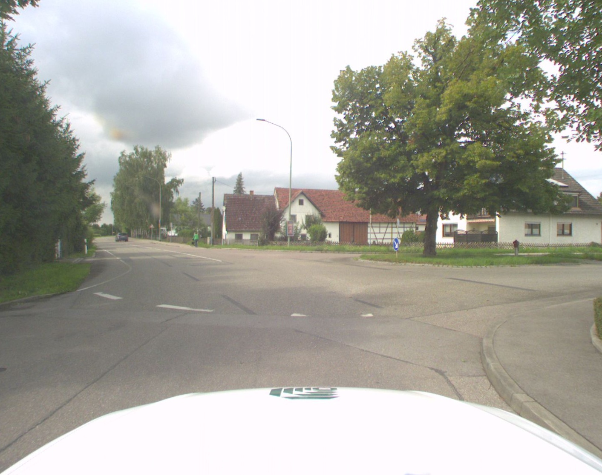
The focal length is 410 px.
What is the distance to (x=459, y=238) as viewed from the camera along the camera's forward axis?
130ft

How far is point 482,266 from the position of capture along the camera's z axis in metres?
16.6

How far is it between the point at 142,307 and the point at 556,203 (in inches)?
774

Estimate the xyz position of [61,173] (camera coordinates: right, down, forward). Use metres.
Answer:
(-8.51, -2.25, 14.54)

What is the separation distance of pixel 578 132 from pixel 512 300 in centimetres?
524

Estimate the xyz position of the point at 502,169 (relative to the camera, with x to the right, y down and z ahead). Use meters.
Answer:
(9.16, -3.05, 18.77)

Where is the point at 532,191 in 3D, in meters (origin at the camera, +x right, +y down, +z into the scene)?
(11.09, -2.15, 19.89)

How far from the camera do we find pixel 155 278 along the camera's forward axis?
1379 centimetres

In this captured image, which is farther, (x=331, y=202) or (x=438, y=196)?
(x=331, y=202)

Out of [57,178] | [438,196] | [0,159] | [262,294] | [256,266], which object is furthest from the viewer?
[438,196]

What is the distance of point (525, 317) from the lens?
20.8 feet

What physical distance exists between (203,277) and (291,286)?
389cm

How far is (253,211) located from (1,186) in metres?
47.0

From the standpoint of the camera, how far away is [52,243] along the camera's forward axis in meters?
20.2

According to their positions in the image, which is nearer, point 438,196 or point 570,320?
point 570,320

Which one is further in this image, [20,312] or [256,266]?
[256,266]

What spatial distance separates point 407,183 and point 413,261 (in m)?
4.41

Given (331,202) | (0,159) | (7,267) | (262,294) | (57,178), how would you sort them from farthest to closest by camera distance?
(331,202) → (57,178) → (7,267) → (0,159) → (262,294)

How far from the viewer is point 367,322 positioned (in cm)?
678

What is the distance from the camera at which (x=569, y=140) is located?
4317 mm

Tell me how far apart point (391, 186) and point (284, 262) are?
6.73 metres

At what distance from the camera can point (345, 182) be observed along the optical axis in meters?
19.6

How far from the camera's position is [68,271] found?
16.9m
